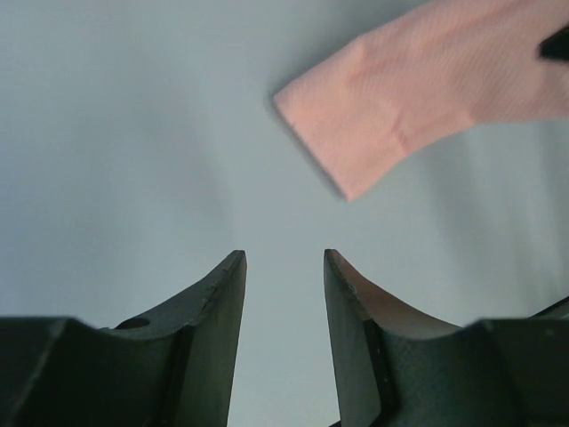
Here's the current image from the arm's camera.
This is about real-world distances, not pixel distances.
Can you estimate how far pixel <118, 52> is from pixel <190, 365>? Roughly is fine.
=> 31 centimetres
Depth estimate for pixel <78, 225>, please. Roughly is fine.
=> 29 centimetres
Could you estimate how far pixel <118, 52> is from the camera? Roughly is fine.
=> 29 centimetres
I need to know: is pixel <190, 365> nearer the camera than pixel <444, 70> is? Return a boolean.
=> true
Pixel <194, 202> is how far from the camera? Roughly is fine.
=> 32 centimetres
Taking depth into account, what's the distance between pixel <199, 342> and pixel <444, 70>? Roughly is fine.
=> 31 centimetres
